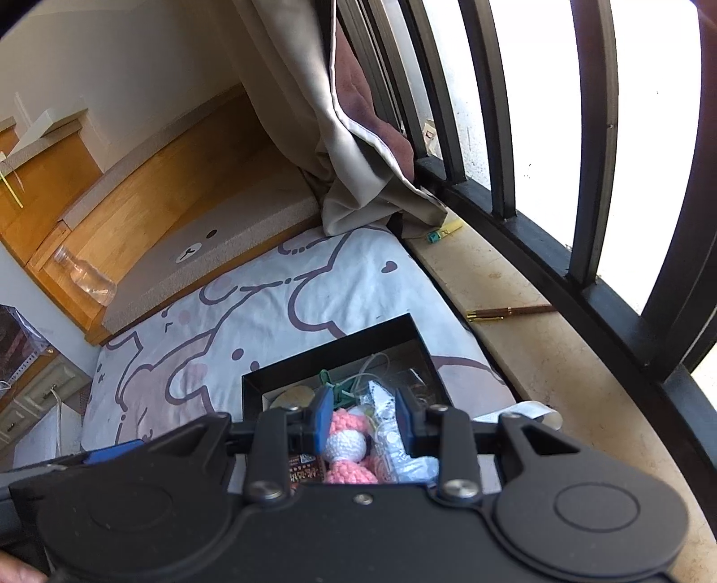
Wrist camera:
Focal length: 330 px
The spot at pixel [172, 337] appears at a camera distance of 54.8 centimetres.
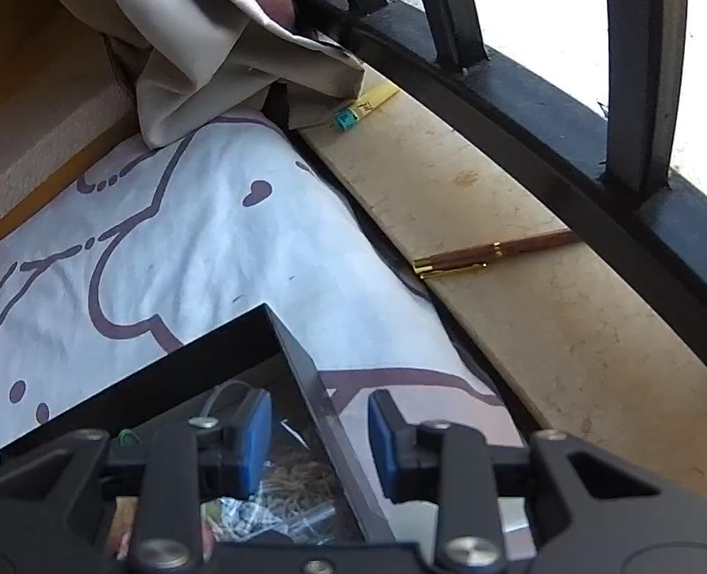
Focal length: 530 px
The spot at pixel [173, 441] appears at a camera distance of 8.5 centimetres.
